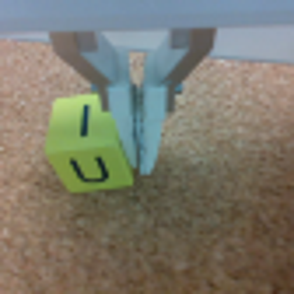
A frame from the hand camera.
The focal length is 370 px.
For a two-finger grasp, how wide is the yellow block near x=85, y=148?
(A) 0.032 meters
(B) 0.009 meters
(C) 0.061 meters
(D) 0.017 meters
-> A
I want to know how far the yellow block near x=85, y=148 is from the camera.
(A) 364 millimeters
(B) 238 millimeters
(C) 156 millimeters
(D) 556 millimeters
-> C
